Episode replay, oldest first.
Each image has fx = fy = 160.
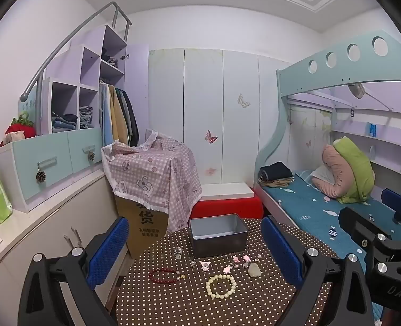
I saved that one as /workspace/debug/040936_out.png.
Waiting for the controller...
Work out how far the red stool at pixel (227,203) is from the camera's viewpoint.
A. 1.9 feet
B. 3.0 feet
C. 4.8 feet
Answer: C
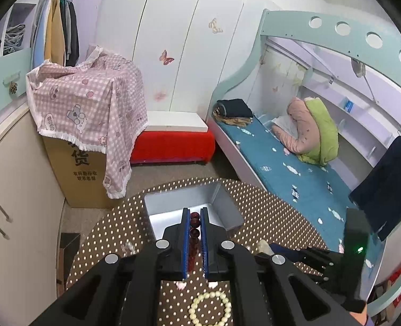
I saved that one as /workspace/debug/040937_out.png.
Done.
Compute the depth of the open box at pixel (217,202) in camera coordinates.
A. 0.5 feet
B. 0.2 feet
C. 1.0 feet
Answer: C
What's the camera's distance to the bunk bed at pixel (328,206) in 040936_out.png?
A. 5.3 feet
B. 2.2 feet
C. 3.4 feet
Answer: C
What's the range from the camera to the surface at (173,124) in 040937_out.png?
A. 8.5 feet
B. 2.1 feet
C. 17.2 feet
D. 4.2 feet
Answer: D
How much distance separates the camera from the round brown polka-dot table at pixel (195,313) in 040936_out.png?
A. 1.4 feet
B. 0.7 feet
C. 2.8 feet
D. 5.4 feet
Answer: B
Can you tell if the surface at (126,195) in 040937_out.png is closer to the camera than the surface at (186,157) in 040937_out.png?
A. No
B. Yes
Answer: B
